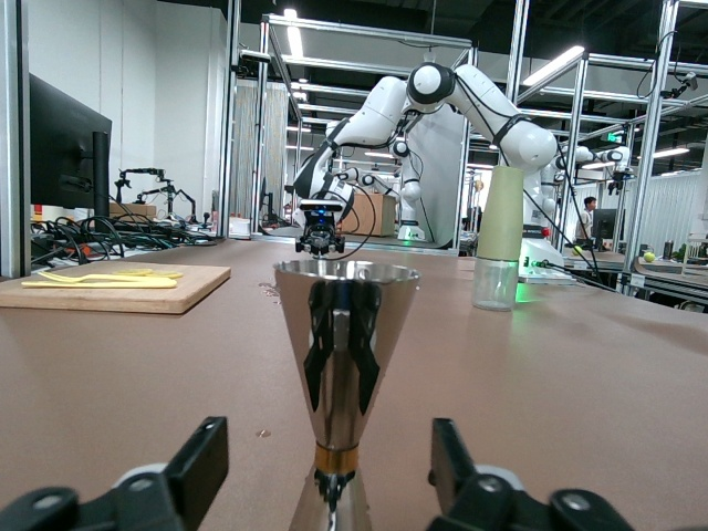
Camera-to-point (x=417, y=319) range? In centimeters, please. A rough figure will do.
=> Relative to the camera, point (x=417, y=319) sits at a depth of 60 cm.
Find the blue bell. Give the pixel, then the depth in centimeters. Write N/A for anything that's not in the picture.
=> N/A
